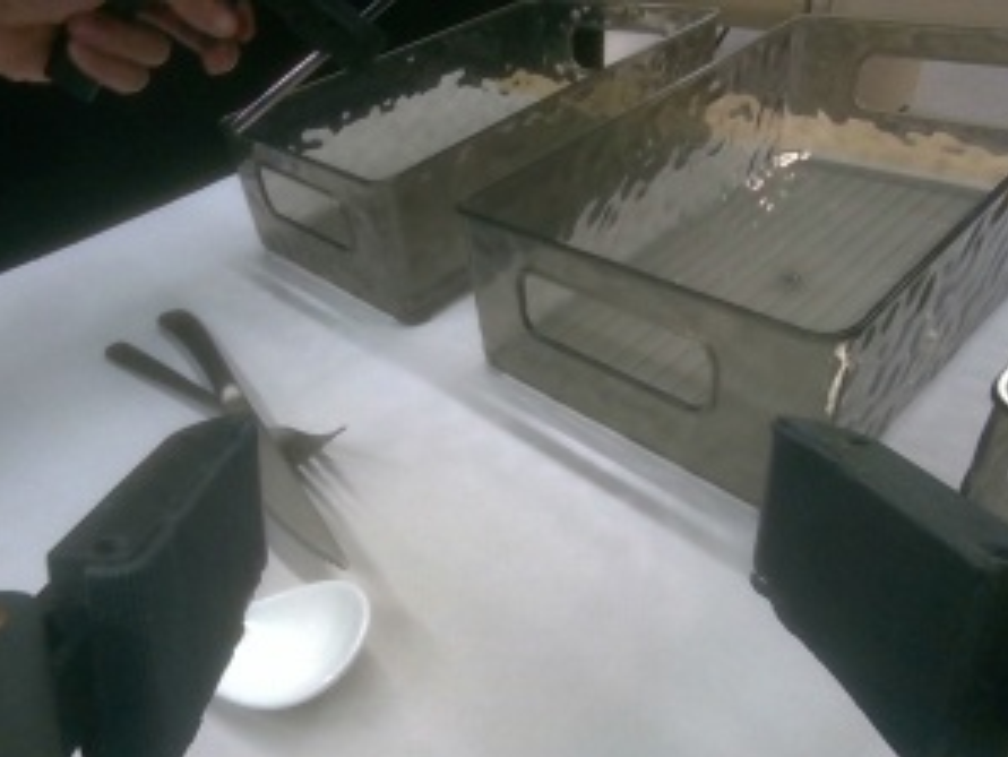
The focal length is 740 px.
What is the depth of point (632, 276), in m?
0.227
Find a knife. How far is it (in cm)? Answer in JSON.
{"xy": [293, 507], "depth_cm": 26.1}
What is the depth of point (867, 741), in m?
0.187
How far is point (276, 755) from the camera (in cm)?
20.9
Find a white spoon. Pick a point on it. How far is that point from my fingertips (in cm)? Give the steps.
Where the fingertips would meet: pixel (501, 463), depth ≈ 11.2 cm
White spoon: pixel (307, 622), depth ≈ 22.5 cm
Forward = object depth − fingertip depth = 22.5 − 11.2 = 11.3 cm
Right of the fingertips ≈ -5.0 cm
Down from the fingertips ≈ 5.7 cm
Straight-line distance = √(forward² + right² + down²) = √(11.3² + (-5.0)² + 5.7²) = 13.6 cm
